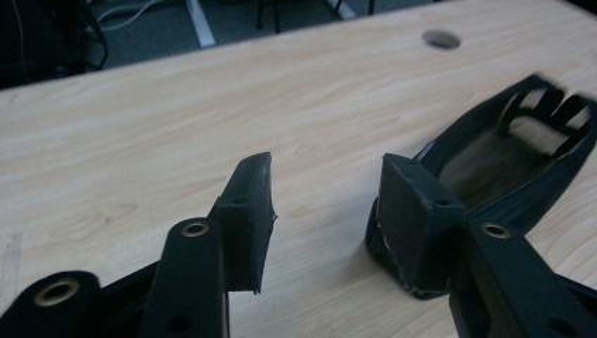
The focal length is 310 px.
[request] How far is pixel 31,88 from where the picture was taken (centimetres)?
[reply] 32.5cm
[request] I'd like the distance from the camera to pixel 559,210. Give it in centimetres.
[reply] 24.2cm
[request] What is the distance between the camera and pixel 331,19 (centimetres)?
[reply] 155.5cm
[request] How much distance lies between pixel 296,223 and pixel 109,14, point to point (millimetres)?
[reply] 1903mm
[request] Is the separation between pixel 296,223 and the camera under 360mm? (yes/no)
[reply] yes
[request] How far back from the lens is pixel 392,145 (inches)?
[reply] 11.1in
